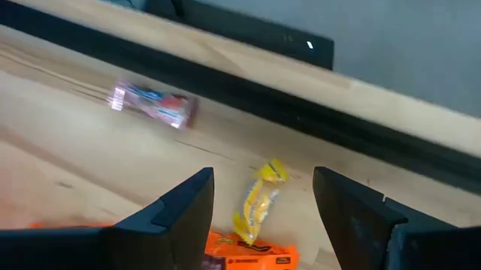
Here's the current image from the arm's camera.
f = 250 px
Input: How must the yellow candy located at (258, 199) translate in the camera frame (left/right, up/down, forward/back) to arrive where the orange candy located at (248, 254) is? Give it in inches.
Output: 0.3 inches to the left, 1.3 inches down and 0.4 inches back
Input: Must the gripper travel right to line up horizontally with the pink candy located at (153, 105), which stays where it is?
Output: no
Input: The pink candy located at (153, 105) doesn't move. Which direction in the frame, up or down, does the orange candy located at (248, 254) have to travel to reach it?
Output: up
